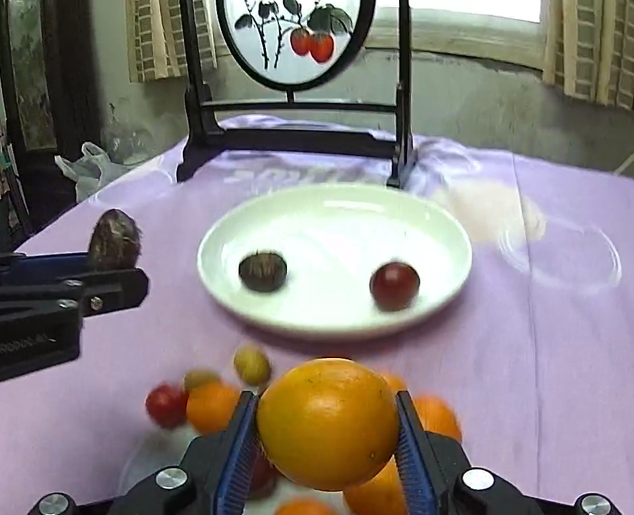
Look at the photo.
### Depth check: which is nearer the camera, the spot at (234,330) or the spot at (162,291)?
The spot at (234,330)

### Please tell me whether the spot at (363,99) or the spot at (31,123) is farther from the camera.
The spot at (31,123)

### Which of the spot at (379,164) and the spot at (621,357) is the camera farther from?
The spot at (379,164)

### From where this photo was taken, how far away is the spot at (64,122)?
Approximately 133.5cm

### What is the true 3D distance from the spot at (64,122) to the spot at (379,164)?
Approximately 138.2cm

